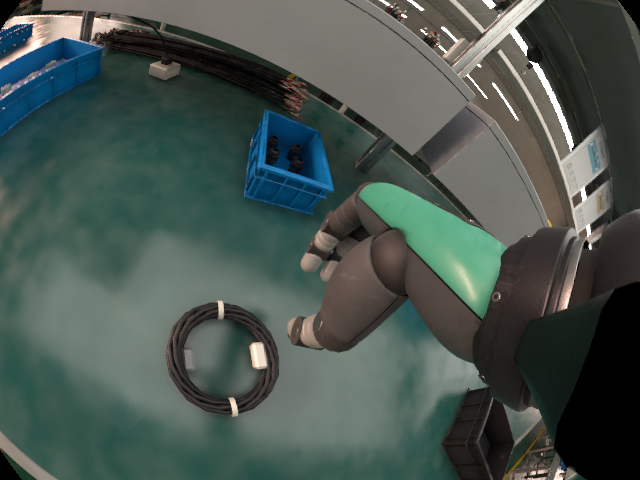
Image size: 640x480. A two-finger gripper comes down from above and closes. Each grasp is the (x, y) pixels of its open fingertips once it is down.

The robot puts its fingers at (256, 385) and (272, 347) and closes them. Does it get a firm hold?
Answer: No

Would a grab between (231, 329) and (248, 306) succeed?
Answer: Yes

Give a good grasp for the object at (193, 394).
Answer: [[206, 295], [215, 330]]

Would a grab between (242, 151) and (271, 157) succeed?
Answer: Yes

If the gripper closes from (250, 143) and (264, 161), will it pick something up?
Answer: No

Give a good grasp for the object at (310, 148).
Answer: [[244, 148], [270, 156]]

